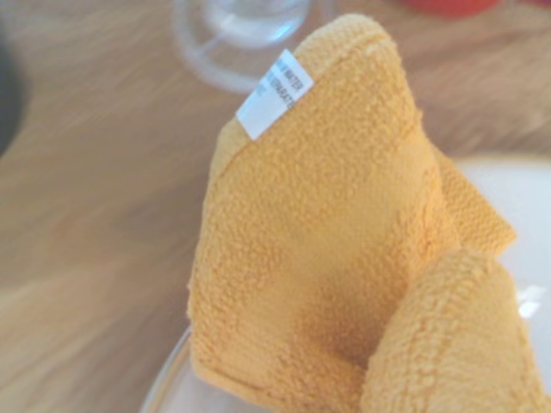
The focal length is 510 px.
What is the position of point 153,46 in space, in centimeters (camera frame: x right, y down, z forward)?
(-5.4, -6.9, 21.9)

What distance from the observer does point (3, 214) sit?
0.19 meters

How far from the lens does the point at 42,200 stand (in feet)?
0.63

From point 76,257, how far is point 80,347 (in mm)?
32

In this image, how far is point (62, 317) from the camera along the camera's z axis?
0.586 feet

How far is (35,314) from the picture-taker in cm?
17.8

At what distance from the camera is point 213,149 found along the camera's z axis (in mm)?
207

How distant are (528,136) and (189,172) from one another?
147mm

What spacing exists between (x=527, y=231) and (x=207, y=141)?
5.02 inches

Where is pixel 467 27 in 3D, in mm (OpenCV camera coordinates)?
(86, -85, 243)

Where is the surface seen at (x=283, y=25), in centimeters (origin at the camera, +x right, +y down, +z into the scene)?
(0.0, -7.8, 21.9)

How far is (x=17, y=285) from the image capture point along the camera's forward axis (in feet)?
0.59

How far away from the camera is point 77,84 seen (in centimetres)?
20.9

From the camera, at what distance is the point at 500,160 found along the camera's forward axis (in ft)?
0.71

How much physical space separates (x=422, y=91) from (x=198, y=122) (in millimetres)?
99

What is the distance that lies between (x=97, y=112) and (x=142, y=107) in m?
0.02

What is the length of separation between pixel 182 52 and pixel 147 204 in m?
0.07

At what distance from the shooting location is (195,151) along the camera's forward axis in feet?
0.67
